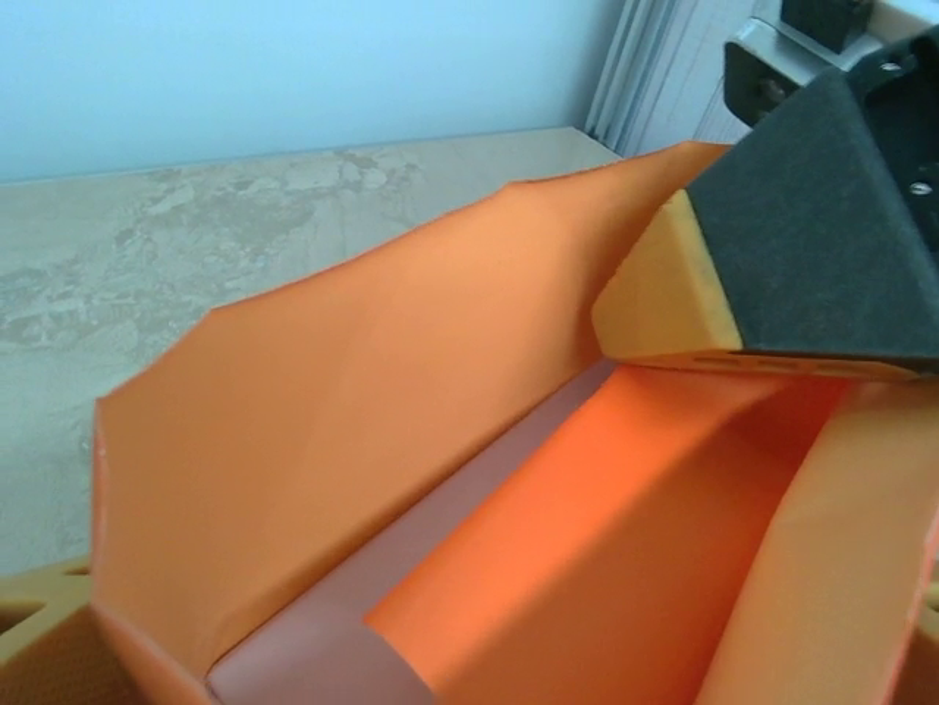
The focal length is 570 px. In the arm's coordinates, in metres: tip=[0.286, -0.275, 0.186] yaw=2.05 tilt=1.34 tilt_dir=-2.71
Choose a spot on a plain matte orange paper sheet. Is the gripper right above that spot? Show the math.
Plain matte orange paper sheet: at (367, 426)
Spot straight below the gripper: below the image
Offset right in the image ≈ -0.019 m
Offset up in the image ≈ 0.017 m
Image right, in the arm's axes = (cos(yaw), sin(yaw)) = (cos(2.05), sin(2.05)) = (-0.461, 0.887)
Image up, in the arm's axes = (-sin(yaw), cos(yaw)) = (-0.887, -0.461)
Move = offset right × image right + offset up × image up = -0.019 × (-0.461, 0.887) + 0.017 × (-0.887, -0.461) = (-0.006, -0.025) m
Goal = tip + move = (0.286, -0.275) + (-0.006, -0.025) = (0.280, -0.300) m
Length of the move = √((-0.006)² + (-0.025)²) = 0.026 m
Lined up (within 0.02 m)? 0.026 ≥ 0.02, so no
